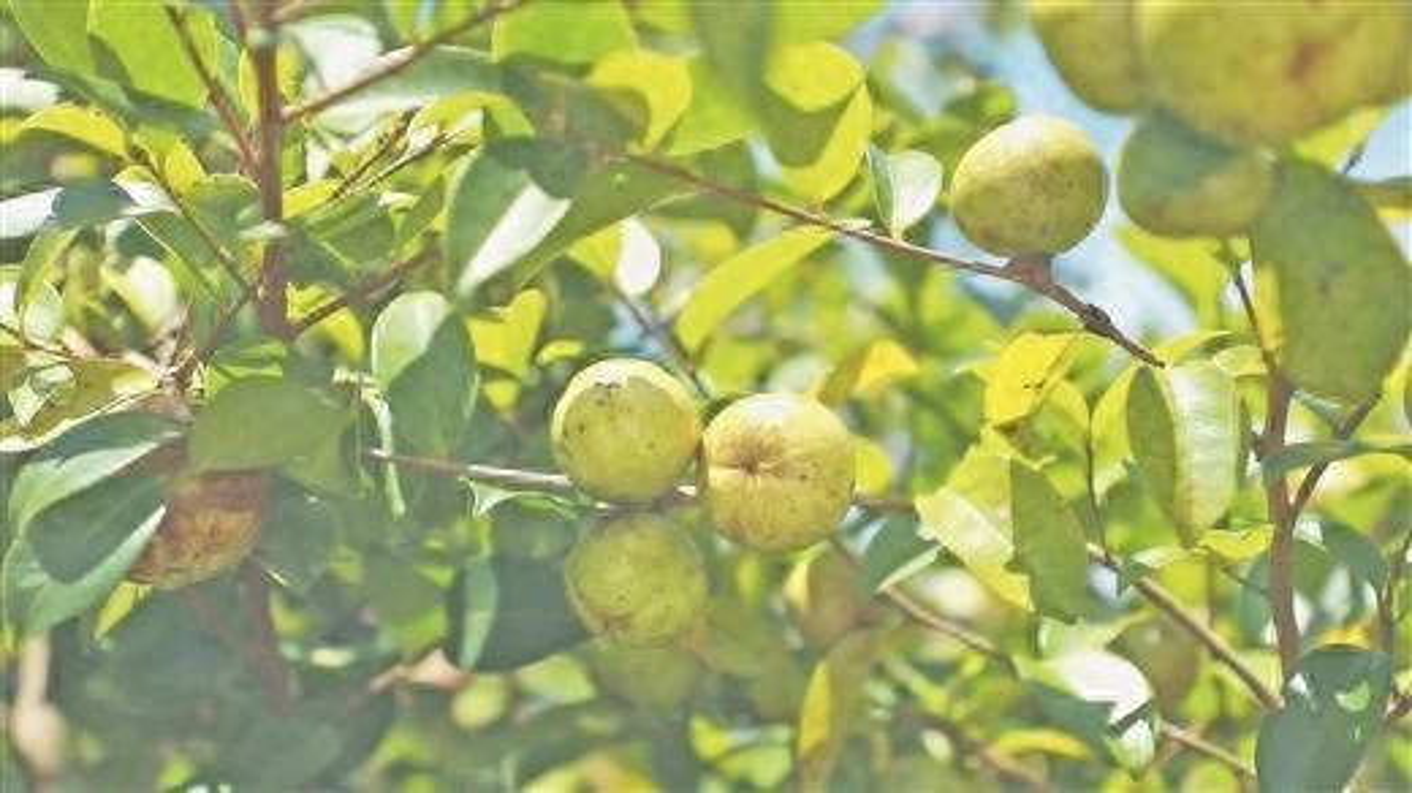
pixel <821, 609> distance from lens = 97.3 centimetres
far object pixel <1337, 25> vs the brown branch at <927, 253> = The brown branch at <927, 253>
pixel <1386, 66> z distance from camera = 62.9 centimetres
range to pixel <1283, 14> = 61.7 centimetres
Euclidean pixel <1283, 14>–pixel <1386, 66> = 2.7 centimetres
